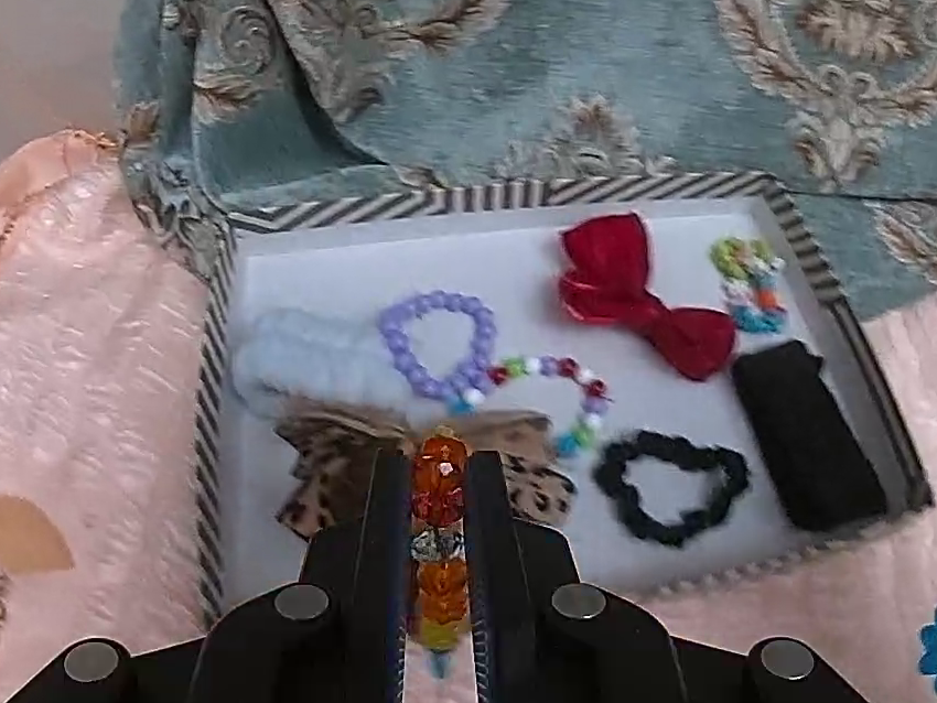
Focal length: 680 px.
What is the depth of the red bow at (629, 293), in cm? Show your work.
Real size ≈ 10.8 cm
Endpoints: (570, 228), (706, 378)
Size in pixels = √((706 - 570)² + (378 - 228)²) = 202 px
Distance = focal length × real size / size in pixels = 680 × 10.8 / 202 = 36.4 cm
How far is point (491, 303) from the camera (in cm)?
36.4
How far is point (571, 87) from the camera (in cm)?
39.4
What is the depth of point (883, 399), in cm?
29.1
